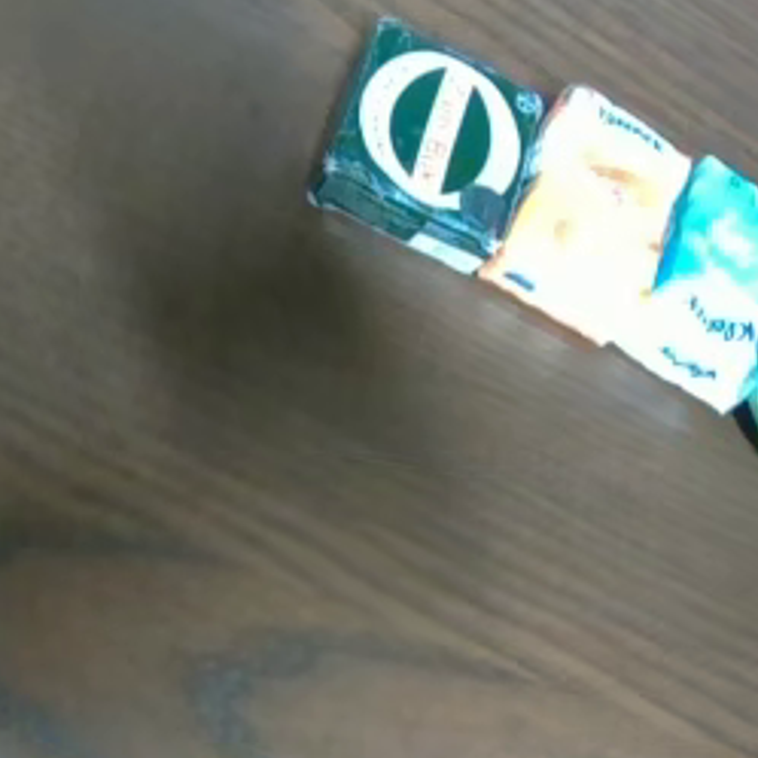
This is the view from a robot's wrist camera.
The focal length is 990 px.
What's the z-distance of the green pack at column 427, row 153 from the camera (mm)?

~310 mm

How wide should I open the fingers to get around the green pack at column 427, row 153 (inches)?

~2.4 in

